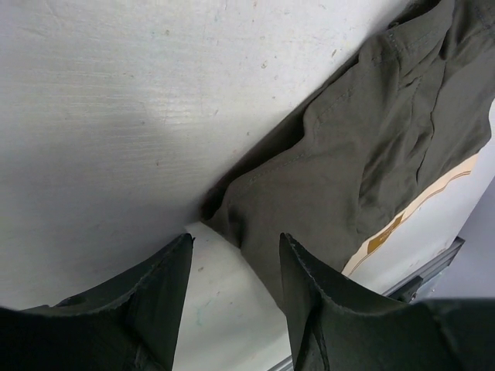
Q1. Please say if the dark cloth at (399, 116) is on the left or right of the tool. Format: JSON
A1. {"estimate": "right"}

